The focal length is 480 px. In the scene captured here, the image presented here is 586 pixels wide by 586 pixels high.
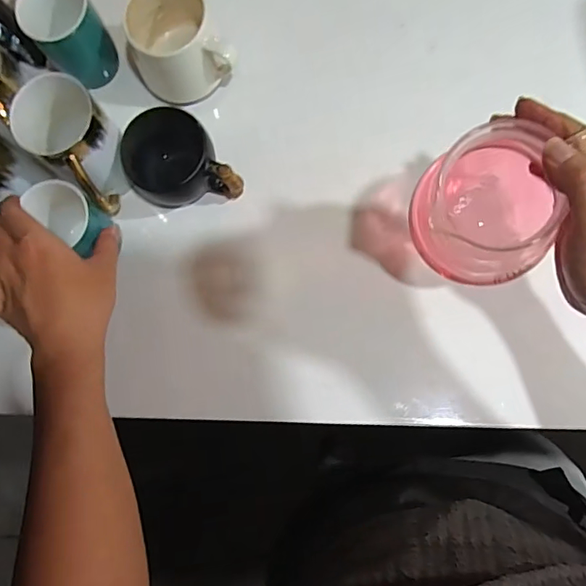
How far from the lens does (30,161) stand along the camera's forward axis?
454 millimetres

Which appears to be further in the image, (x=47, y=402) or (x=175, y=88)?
(x=175, y=88)

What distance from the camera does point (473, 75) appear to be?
54.2 centimetres

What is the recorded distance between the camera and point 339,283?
18.64 inches

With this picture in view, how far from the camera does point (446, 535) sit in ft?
1.06

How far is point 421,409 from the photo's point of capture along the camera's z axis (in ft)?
1.45

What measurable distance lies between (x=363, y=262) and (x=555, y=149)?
8.49 inches

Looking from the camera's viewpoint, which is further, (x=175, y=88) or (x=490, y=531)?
(x=175, y=88)

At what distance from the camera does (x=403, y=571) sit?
0.30 m

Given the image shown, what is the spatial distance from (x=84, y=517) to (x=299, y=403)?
212mm

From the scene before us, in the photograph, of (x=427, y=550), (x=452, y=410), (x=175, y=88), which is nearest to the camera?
(x=427, y=550)

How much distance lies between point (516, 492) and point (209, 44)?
0.49 m

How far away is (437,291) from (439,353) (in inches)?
2.33

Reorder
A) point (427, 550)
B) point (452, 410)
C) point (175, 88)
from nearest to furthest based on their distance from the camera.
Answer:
1. point (427, 550)
2. point (452, 410)
3. point (175, 88)

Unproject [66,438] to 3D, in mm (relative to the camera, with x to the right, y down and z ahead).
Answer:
(-155, 102, 323)

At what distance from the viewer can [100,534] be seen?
12.08 inches

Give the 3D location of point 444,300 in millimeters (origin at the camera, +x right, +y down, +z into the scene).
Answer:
(144, 10, 454)

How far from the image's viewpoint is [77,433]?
32.6cm

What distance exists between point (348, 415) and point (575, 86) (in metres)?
0.39

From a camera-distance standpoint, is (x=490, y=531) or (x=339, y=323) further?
(x=339, y=323)

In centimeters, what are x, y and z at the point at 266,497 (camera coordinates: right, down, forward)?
(-3.3, 25.7, 57.8)

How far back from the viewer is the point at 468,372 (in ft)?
1.44

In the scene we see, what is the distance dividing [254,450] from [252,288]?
23.3 cm
